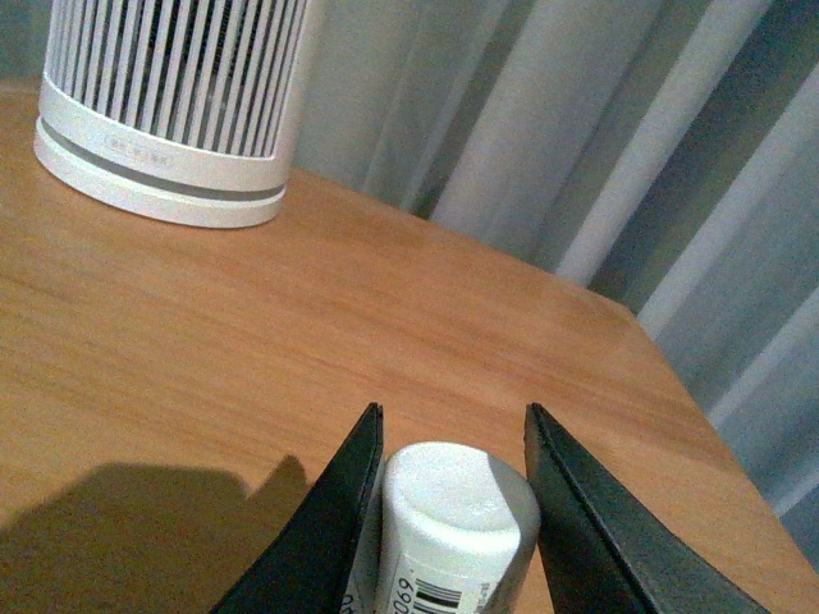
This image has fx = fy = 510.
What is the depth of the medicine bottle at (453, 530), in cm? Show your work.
Physical size ~ 2.4 cm
Endpoints: (383, 525), (536, 536)
Size in pixels = sqrt((536 - 383)**2 + (536 - 525)**2) = 153 px
Depth = focal length * physical size / size in pixels = 510 * 2.4 / 153 = 8.0 cm
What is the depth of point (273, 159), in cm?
27.6
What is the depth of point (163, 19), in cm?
21.3
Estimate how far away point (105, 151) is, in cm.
23.7
